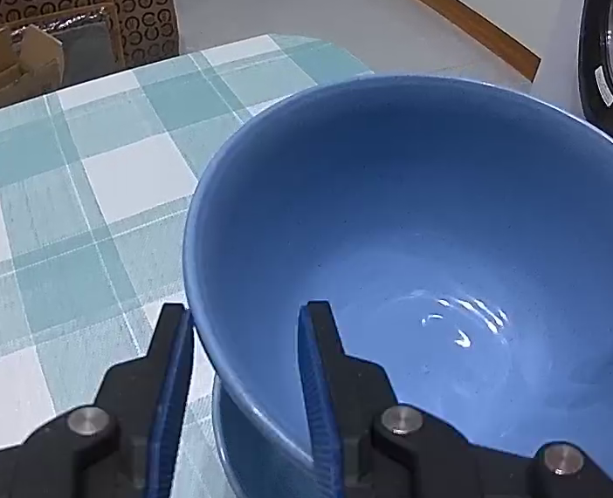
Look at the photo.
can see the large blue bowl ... yes
